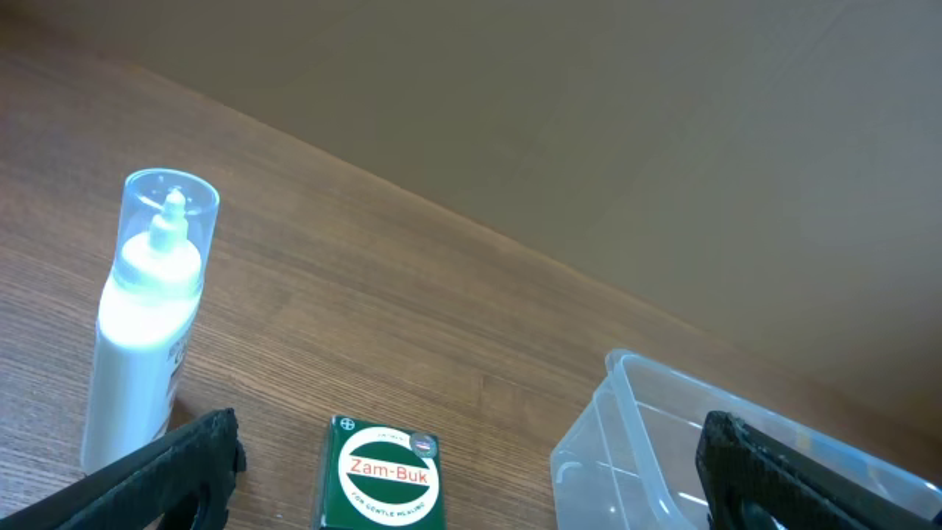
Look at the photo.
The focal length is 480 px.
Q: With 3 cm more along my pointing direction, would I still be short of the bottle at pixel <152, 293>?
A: Yes
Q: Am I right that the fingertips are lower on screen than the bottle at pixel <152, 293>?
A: Yes
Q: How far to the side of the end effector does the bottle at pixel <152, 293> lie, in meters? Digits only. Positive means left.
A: 0.107
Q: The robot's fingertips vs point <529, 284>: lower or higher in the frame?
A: Lower
